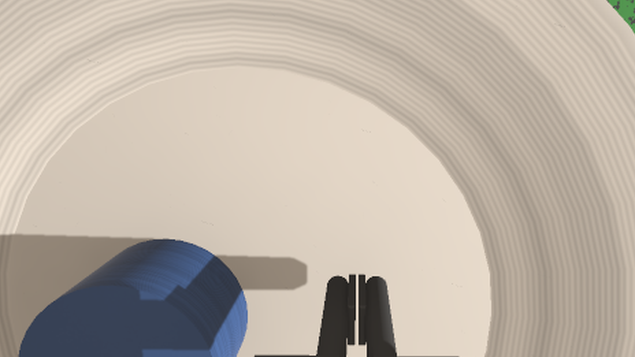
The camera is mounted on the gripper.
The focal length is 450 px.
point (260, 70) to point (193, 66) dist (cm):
1.8
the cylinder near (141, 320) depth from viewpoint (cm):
10.9
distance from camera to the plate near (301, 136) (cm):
12.6
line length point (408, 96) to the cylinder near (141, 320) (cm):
8.5
